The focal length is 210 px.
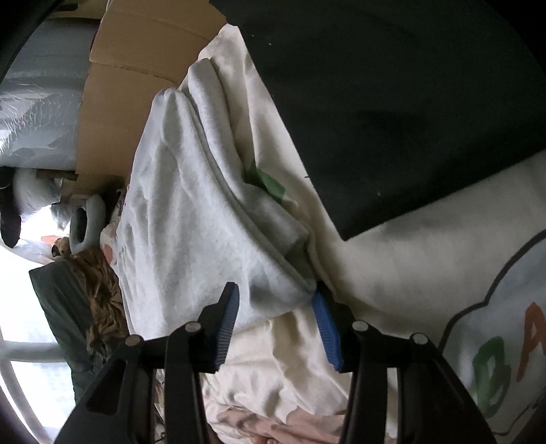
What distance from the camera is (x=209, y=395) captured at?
189 millimetres

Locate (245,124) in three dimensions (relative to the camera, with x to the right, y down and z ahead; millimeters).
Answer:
(-21, -82, 146)

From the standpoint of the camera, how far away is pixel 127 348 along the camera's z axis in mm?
60

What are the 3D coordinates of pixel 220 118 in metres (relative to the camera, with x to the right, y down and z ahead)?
(-0.041, -0.090, 0.146)

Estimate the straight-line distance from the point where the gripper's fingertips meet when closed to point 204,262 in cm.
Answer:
6.1

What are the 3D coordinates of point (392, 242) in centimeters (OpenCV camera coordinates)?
(5.2, 0.5, 8.0)

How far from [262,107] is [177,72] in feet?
0.814

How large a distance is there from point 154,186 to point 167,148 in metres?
0.042

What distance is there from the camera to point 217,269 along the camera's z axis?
0.475ft

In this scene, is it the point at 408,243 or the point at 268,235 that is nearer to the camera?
the point at 408,243

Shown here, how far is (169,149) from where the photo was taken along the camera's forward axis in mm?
186

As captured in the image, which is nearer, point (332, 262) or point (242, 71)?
point (332, 262)

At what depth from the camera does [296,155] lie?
11.6 centimetres

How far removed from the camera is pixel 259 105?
123 mm

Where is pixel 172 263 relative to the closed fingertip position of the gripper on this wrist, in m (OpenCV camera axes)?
(-0.095, -0.007, 0.051)

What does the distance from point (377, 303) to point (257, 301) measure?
66 millimetres

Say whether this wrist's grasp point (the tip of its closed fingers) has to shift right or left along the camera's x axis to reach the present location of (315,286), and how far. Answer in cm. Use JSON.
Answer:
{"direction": "right", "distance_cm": 2.1}

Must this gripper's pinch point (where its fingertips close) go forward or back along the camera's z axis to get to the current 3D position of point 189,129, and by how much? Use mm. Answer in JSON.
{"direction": "forward", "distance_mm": 35}

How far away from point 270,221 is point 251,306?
0.171 ft

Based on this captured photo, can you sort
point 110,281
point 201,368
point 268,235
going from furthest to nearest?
point 110,281, point 268,235, point 201,368

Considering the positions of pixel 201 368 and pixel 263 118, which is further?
pixel 263 118

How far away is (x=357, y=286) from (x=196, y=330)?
0.074m

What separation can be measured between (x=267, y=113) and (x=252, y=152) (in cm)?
3.1

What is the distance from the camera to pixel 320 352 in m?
0.104

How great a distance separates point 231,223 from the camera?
0.416 feet

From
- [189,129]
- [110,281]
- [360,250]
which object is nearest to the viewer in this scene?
[360,250]

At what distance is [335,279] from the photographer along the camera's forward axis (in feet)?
0.335
